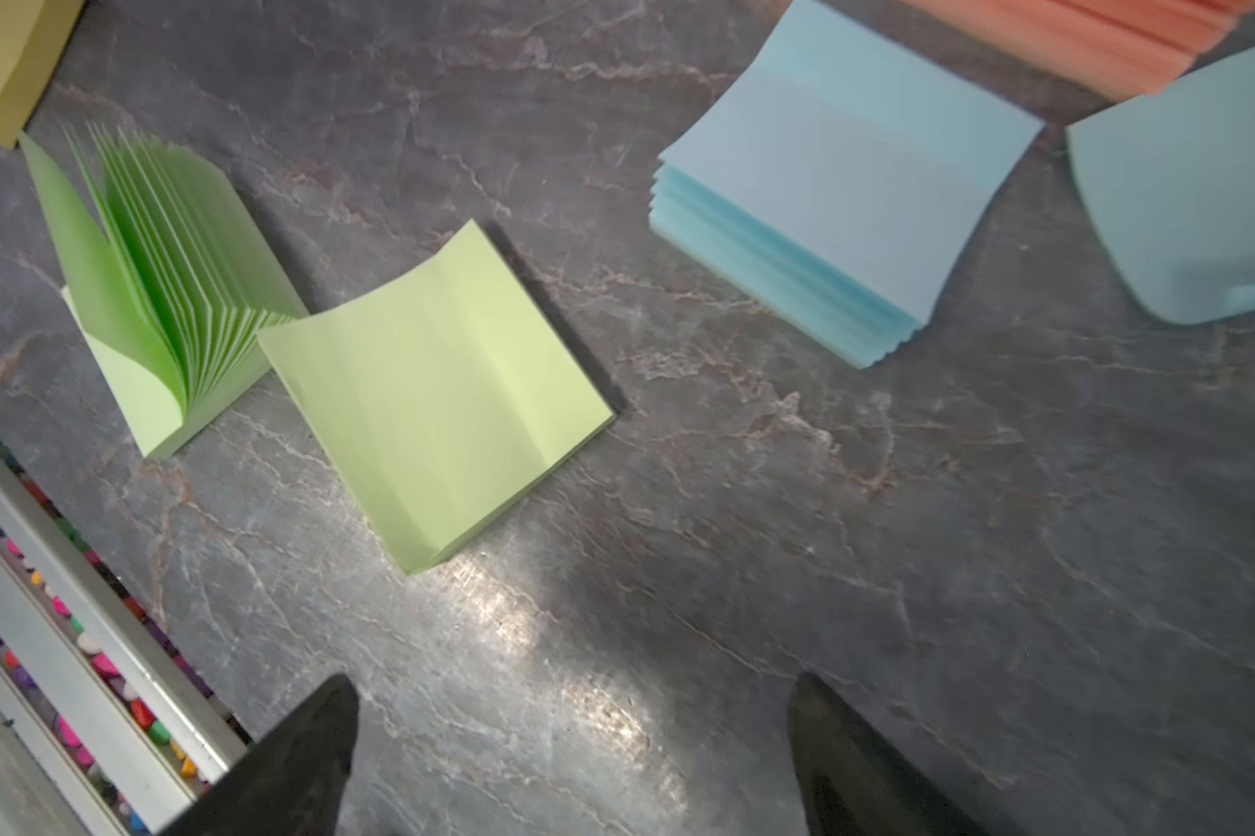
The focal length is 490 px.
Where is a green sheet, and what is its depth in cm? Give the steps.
Position in the image: (448, 400)
Edge pixels: (330, 458), (548, 323)
Apparent size = √((548 − 330)² + (458 − 323)²) = 256 px
Real size ≈ 7.5 cm
Distance = focal length × real size ÷ apparent size = 490 × 7.5 ÷ 256 = 14.4 cm
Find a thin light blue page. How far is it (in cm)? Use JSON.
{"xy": [1146, 211], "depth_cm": 13.6}
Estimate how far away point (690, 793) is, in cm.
14.8
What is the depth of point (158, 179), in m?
0.16
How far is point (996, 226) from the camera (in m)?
0.15
